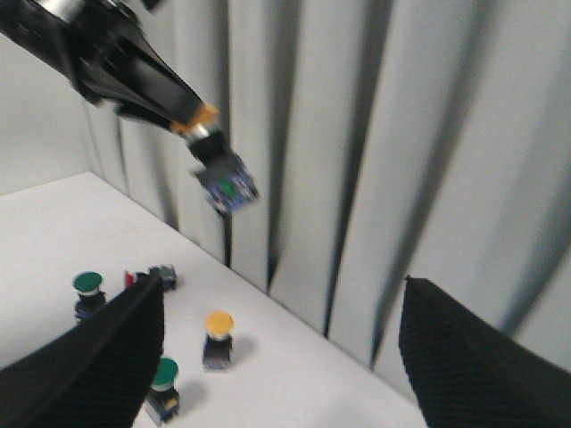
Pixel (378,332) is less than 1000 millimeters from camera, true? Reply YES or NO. YES.
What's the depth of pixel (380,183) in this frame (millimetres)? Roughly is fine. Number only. 493
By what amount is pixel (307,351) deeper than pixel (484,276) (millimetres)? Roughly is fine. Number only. 188
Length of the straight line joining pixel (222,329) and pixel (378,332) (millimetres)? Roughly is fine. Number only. 219
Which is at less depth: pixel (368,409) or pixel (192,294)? pixel (368,409)
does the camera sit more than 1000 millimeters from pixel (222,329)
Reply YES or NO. NO.
